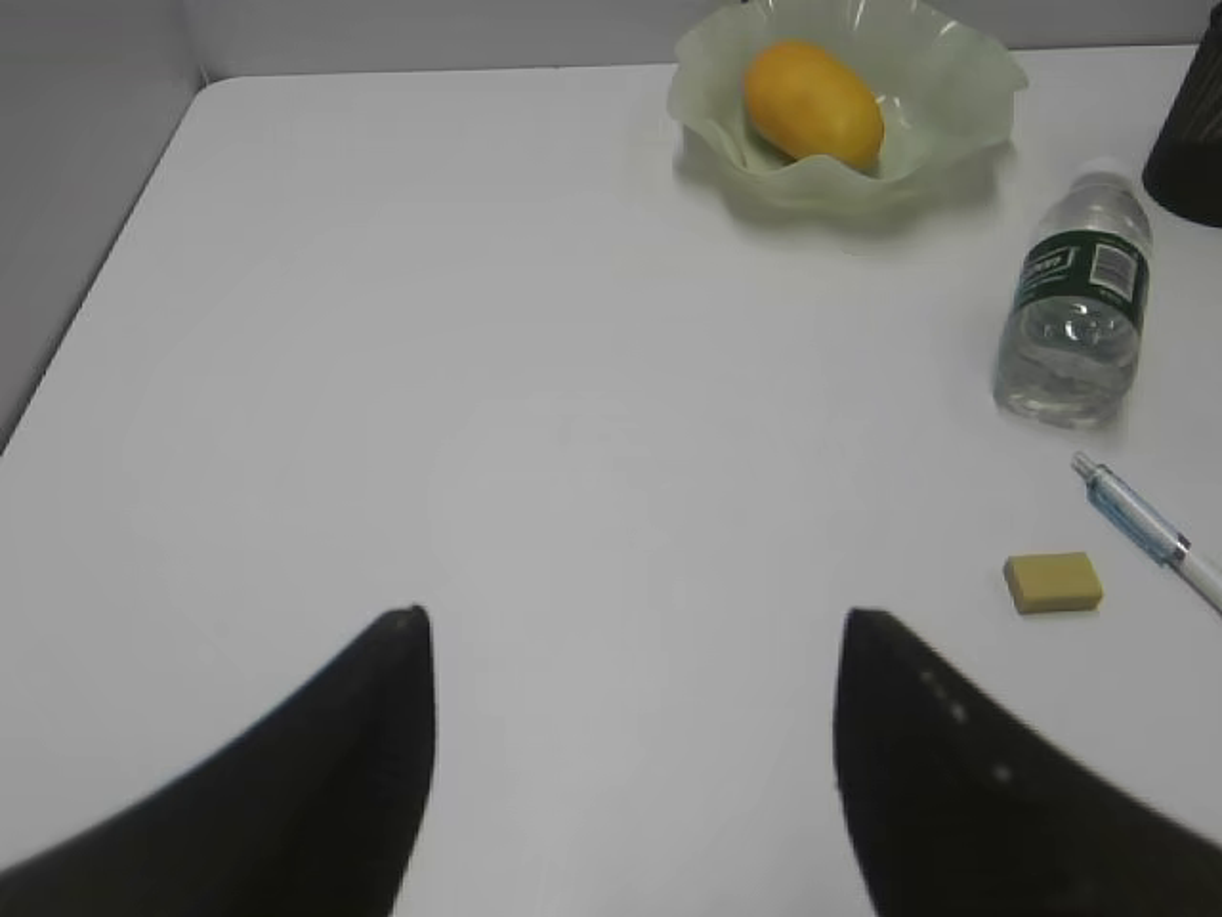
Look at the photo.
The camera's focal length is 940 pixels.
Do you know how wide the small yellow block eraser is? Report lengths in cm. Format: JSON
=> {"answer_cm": 2.3}
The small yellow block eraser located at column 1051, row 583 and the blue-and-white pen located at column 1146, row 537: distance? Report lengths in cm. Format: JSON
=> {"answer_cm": 5.7}
